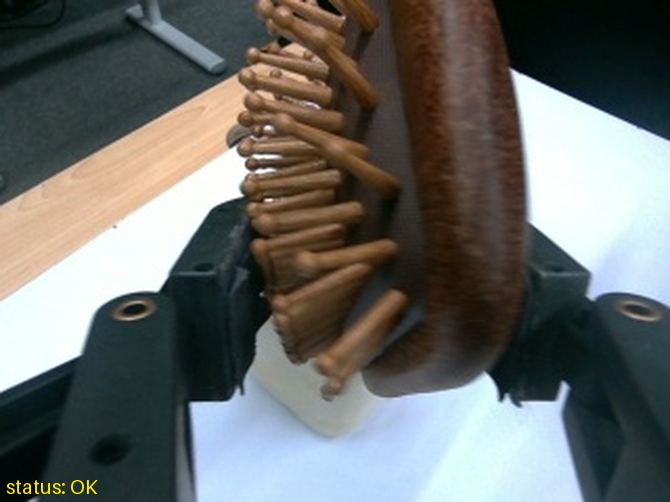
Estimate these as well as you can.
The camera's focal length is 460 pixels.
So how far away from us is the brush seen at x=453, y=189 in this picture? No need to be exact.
7 cm.
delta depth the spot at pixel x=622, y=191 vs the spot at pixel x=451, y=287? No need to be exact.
32 cm.
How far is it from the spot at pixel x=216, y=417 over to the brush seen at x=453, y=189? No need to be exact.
23 cm.
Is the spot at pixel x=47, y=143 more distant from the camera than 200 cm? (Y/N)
N.
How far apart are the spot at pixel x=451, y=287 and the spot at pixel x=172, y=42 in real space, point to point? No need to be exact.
175 cm.
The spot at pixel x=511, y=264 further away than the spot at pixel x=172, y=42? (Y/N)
N.
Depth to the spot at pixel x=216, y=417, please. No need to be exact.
26 cm.
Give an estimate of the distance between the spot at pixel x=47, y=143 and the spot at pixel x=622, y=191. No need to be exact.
142 cm.
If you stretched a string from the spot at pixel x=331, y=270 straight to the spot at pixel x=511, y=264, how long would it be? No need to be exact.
3 cm.
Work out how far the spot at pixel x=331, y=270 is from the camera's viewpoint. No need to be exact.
9 cm.
